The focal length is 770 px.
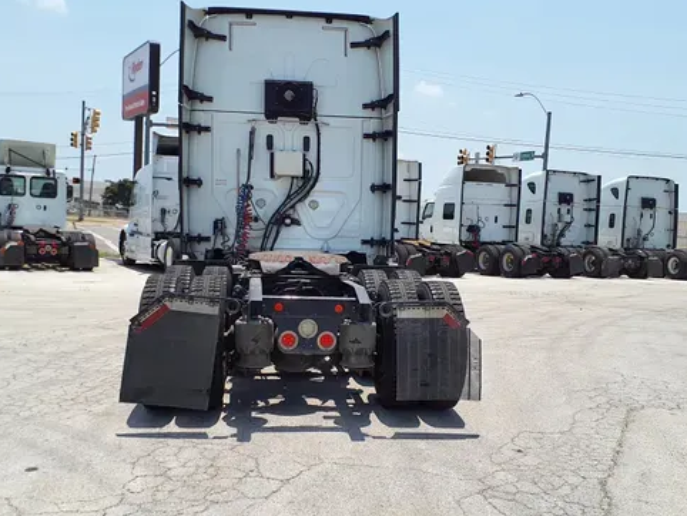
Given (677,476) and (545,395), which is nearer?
(677,476)

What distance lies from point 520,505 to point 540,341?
709 centimetres

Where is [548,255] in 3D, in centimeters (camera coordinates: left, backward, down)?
(-716, -2713, -7)

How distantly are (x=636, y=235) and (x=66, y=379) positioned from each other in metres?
26.2

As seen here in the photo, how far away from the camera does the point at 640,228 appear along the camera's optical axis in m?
29.9

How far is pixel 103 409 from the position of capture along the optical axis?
6.60 meters

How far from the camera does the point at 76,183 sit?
25020 mm

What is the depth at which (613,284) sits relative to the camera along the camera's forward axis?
2529cm

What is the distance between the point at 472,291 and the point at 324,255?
41.8 ft

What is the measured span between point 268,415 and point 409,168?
21.1 metres

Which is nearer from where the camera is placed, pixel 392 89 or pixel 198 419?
pixel 198 419

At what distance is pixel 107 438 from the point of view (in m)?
5.76

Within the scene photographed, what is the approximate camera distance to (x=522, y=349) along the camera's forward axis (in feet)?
35.0

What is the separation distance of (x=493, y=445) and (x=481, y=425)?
59cm

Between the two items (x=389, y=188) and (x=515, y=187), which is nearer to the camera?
(x=389, y=188)

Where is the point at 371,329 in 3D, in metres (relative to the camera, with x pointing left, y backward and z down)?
(-0.24, -6.64, 0.62)

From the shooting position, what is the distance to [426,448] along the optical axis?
583 cm

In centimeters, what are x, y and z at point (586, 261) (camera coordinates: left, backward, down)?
(-877, -2795, 13)

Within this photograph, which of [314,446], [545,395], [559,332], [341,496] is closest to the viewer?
[341,496]

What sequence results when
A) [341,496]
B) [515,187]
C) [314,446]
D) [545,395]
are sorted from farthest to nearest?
[515,187] > [545,395] > [314,446] > [341,496]

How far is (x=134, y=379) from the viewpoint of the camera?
6.14 metres

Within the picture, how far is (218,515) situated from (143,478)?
82 cm

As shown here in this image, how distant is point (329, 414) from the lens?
6.76 m
